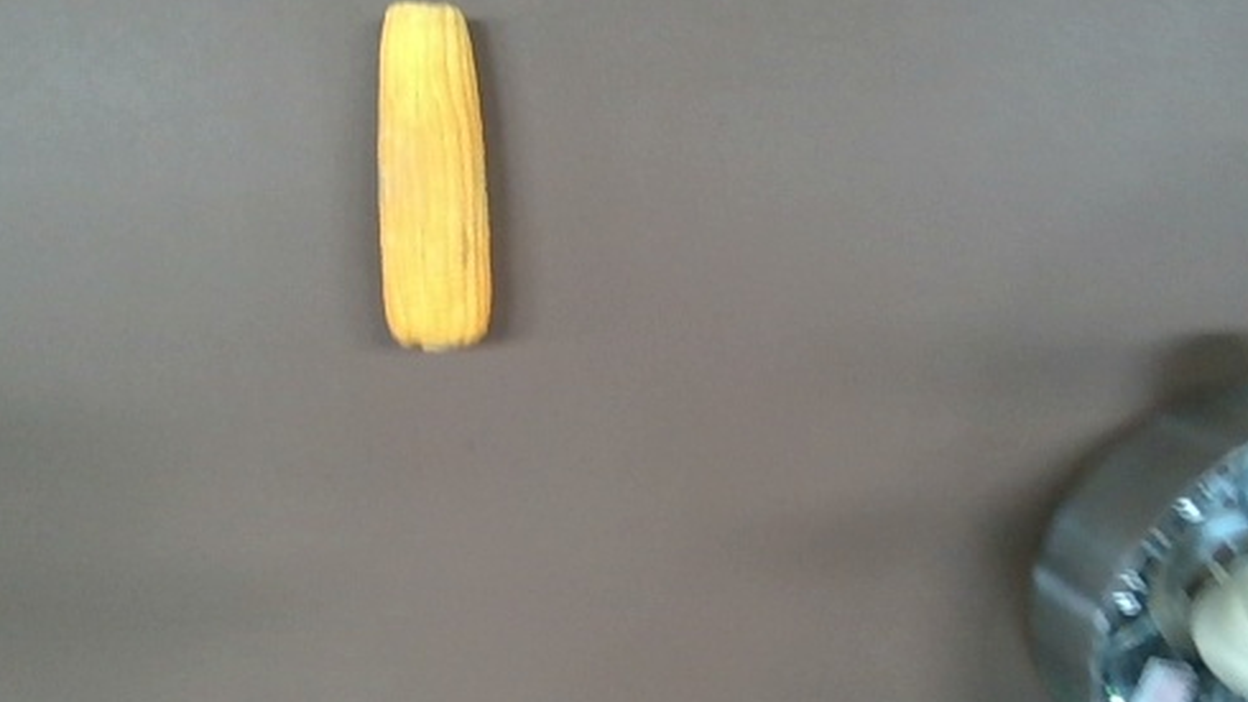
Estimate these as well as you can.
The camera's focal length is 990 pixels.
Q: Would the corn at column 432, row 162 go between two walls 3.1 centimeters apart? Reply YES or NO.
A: NO
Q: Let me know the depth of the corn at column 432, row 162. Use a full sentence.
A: In camera coordinates, the corn at column 432, row 162 has a depth of 445 millimeters.
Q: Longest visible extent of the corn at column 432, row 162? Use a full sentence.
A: Measured along its longest side, the corn at column 432, row 162 is about 154 millimeters.
